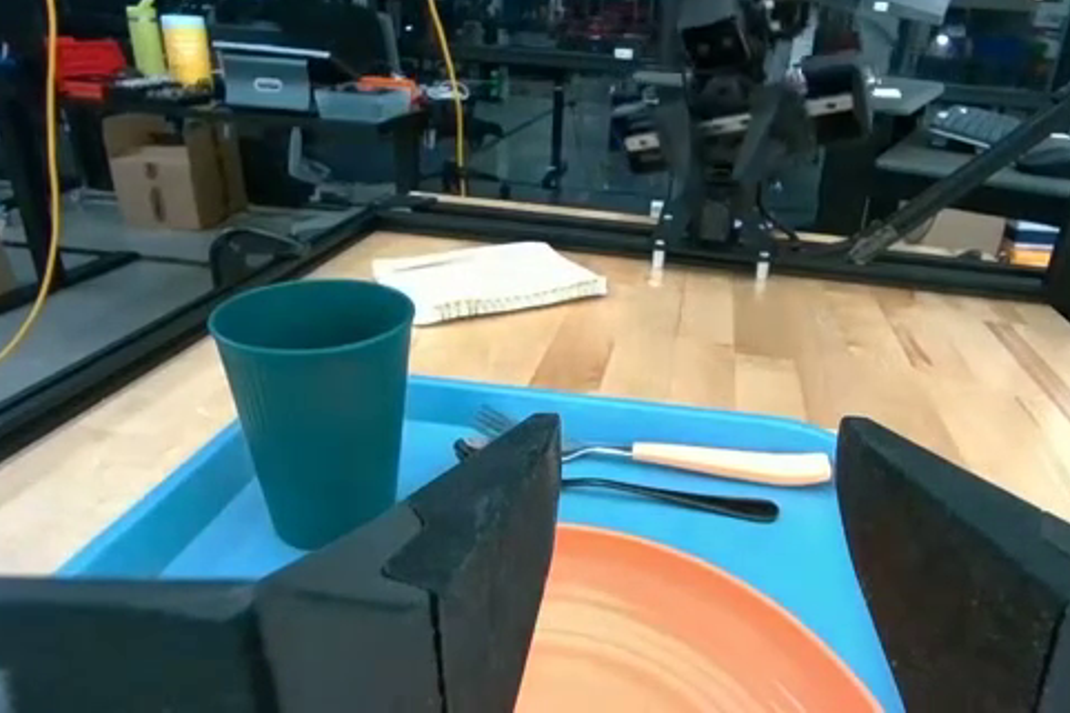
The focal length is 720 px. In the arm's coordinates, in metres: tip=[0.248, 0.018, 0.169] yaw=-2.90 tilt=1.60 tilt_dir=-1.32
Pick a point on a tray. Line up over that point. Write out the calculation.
Tray: at (192, 534)
Where the gripper would land: below the image
Offset right in the image ≈ -0.195 m
Offset up in the image ≈ 0.176 m
Image right, in the arm's axes = (cos(yaw), sin(yaw)) = (cos(-2.90), sin(-2.90)) = (-0.971, -0.239)
Image up, in the arm's axes = (-sin(yaw), cos(yaw)) = (0.239, -0.971)
Move = offset right × image right + offset up × image up = -0.195 × (-0.971, -0.239) + 0.176 × (0.239, -0.971) = (0.231, -0.124) m
New position = tip + move = (0.248, 0.018) + (0.231, -0.124) = (0.479, -0.106) m
Distance to move = √(0.231² + (-0.124)²) = 0.262 m
Lined up already (within 0.02 m)? 0.262 ≥ 0.02, so no
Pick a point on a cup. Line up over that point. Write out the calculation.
Cup: at (305, 367)
Where the gripper would land: below the image
Offset right in the image ≈ -0.135 m
Offset up in the image ≈ 0.166 m
Image right, in the arm's axes = (cos(yaw), sin(yaw)) = (cos(-2.90), sin(-2.90)) = (-0.971, -0.239)
Image up, in the arm's axes = (-sin(yaw), cos(yaw)) = (0.239, -0.971)
Move = offset right × image right + offset up × image up = -0.135 × (-0.971, -0.239) + 0.166 × (0.239, -0.971) = (0.171, -0.129) m
New position = tip + move = (0.248, 0.018) + (0.171, -0.129) = (0.419, -0.111) m
Distance to move = √(0.171² + (-0.129)²) = 0.214 m
Lined up already (within 0.02 m)? 0.214 ≥ 0.02, so no
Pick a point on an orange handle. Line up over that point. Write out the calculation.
Orange handle: at (753, 467)
Where the gripper would land: below the image
Offset right in the image ≈ 0.072 m
Offset up in the image ≈ 0.262 m
Image right, in the arm's axes = (cos(yaw), sin(yaw)) = (cos(-2.90), sin(-2.90)) = (-0.971, -0.239)
Image up, in the arm's axes = (-sin(yaw), cos(yaw)) = (0.239, -0.971)
Move = offset right × image right + offset up × image up = 0.072 × (-0.971, -0.239) + 0.262 × (0.239, -0.971) = (-0.007, -0.272) m
New position = tip + move = (0.248, 0.018) + (-0.007, -0.272) = (0.241, -0.254) m
Distance to move = √((-0.007)² + (-0.272)²) = 0.272 m
Lined up already (within 0.02 m)? 0.272 ≥ 0.02, so no
